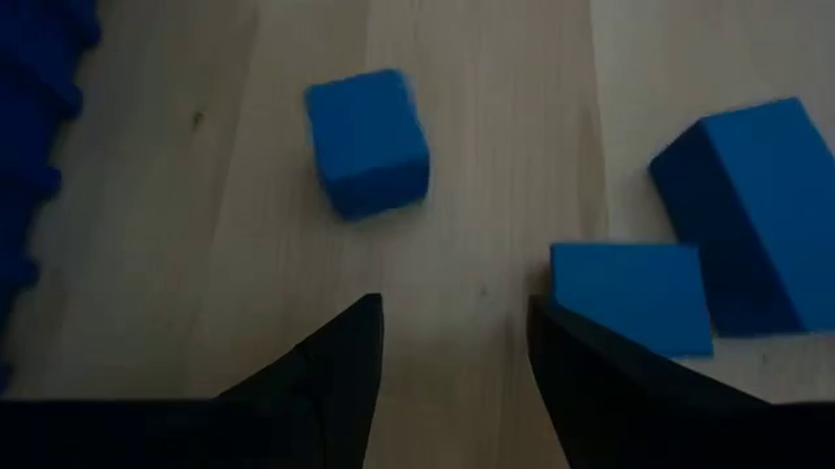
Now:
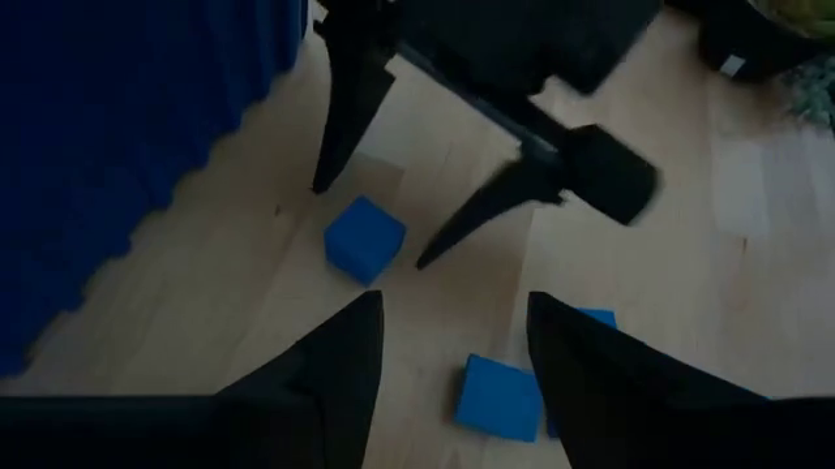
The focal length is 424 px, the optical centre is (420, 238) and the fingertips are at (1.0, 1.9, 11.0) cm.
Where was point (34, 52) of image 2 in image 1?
out of view
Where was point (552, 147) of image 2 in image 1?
out of view
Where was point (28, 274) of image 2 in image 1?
out of view
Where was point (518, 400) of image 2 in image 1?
[661, 289]
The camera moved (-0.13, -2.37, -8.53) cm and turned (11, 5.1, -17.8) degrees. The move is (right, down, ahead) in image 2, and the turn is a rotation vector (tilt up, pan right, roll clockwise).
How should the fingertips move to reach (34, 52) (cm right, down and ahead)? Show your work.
Same point in image 1: out of view, so can't triangulate
Estimated depth ≈ 12.4 cm
Right of the camera = (x − centre x) × depth / focal length = (34 − 420) × 12.4 / 424 = -11.3 cm
Down from the camera = (y − centre y) × depth / focal length = (52 − 238) × 12.4 / 424 = -5.4 cm
Offset = (right, down, depth) − fingertips = (-11.3, -5.4, 12.4) − (1.0, 1.9, 11.0) = (-12.3, -7.3, 1.4) cm
Would closing now pinch that exact spot? no
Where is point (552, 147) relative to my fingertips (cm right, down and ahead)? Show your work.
Same point in image 1: out of view, so can't triangulate
Estimated depth ≈ 18.1 cm
Right of the camera = (x − centre x) × depth / focal length = (552 − 420) × 18.1 / 424 = 5.6 cm
Down from the camera = (y − centre y) × depth / focal length = (147 − 238) × 18.1 / 424 = -3.9 cm
Offset = (right, down, depth) − fingertips = (5.6, -3.9, 18.1) − (1.0, 1.9, 11.0) = (4.6, -5.8, 7.1) cm
Would closing now pinch that exact spot? no
